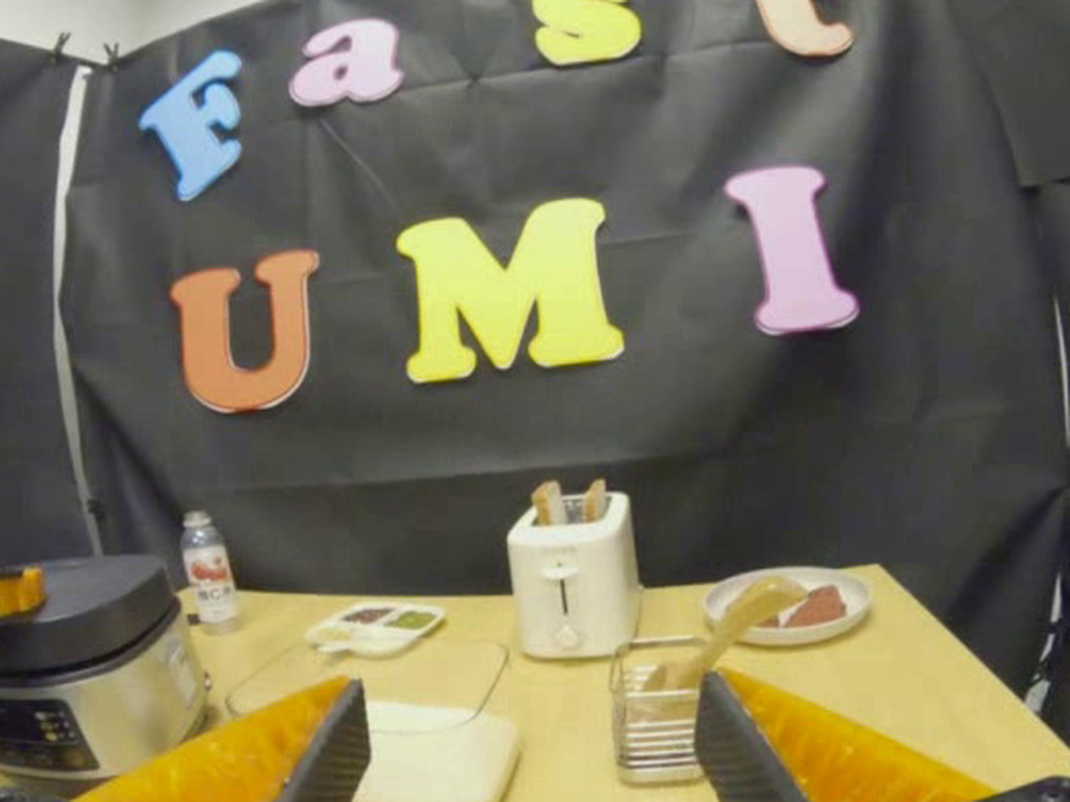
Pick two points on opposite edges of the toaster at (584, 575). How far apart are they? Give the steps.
Actual span: about 13.6 cm
Edges: (513, 584), (637, 570)
Apparent span = sqrt((637 - 513)^2 + (584 - 570)^2) = 125 px
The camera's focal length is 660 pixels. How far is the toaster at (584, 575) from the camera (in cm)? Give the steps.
Depth = focal length * actual span / apparent span = 660 * 13.6 / 125 = 71.8 cm
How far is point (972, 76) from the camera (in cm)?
82.3
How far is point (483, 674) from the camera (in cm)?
67.4
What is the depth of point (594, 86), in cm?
102.8
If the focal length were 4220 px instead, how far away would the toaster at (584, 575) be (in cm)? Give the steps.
Depth = focal length * actual span / apparent span = 4220 * 13.6 / 125 = 459.1 cm
